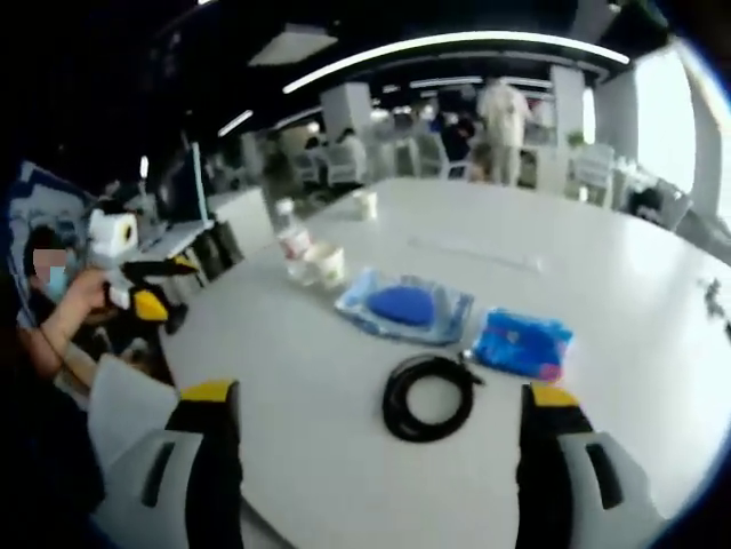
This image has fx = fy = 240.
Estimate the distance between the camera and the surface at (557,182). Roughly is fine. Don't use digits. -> two hundred fourteen centimetres
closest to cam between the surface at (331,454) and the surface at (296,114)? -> the surface at (331,454)
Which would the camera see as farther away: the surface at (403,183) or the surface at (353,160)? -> the surface at (353,160)
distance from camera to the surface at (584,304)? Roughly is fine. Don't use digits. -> thirty-one centimetres
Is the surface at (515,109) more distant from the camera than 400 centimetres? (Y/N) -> N
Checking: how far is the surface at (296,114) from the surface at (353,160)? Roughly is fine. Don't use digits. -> three hundred eleven centimetres
